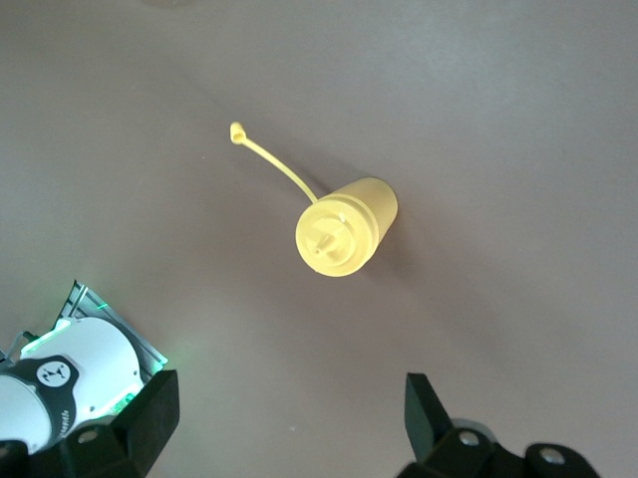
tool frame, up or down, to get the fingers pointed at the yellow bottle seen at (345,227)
Up

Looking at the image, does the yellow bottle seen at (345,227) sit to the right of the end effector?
Yes

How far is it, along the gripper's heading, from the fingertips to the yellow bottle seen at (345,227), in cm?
12.4 cm

